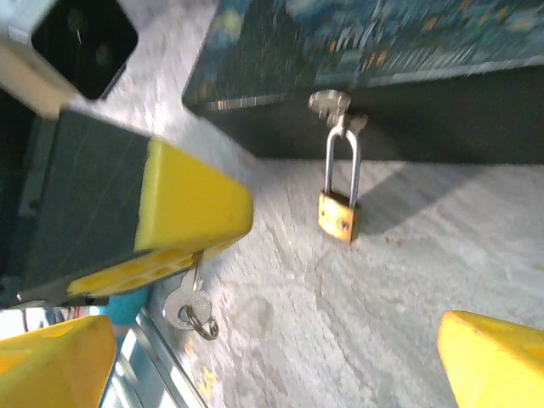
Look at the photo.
Of the left or right border of the picture, which does the dark painted box seen at (444,76) sit away from?
Answer:
Left
Which direction, right or left, do you sweep the padlock to get it farther from the gripper, as the camera sees it?
Answer:
Right
